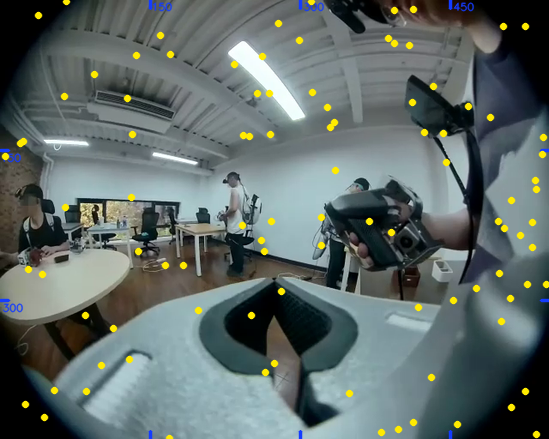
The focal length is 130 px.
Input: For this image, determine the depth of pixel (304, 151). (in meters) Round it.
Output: ~2.4 m
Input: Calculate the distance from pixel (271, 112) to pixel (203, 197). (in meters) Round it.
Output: ~3.8 m
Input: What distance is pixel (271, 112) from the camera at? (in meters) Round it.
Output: ~2.1 m
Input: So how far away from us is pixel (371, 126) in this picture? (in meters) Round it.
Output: ~1.6 m
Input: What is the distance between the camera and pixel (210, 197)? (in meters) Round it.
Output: ~4.2 m
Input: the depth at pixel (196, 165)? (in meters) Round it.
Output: ~4.0 m
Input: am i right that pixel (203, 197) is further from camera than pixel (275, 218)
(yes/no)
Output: yes
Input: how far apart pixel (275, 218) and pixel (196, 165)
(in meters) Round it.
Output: ~3.5 m
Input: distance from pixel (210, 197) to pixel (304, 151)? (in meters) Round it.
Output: ~3.4 m
